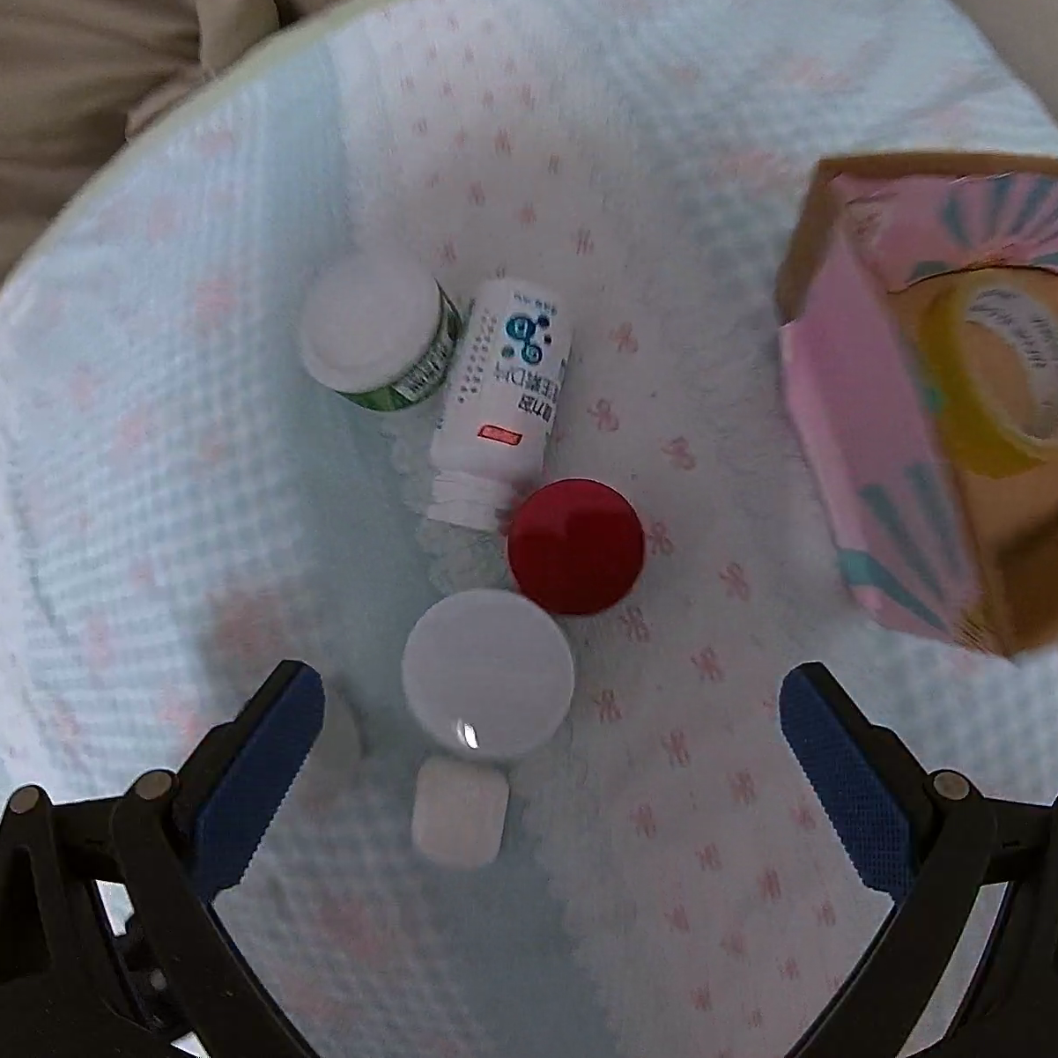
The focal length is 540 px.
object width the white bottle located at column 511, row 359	4.4 cm.
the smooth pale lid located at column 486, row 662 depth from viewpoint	19.3 cm.
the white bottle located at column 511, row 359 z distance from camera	20.7 cm.
